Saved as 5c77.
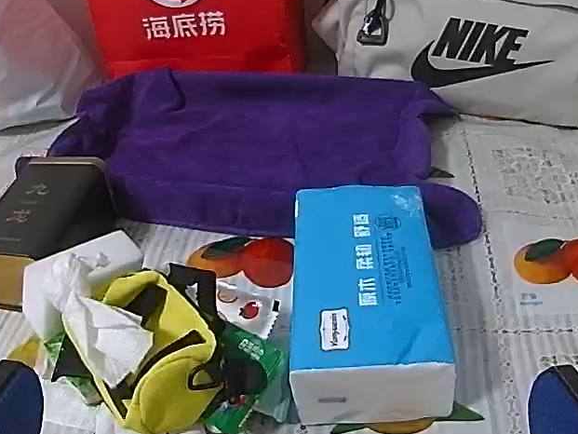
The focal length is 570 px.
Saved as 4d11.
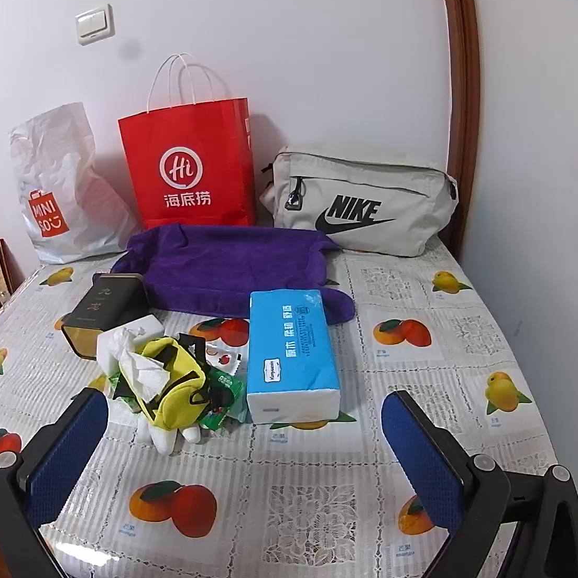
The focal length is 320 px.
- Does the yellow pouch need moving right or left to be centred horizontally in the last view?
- Right
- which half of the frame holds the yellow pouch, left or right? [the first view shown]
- Left
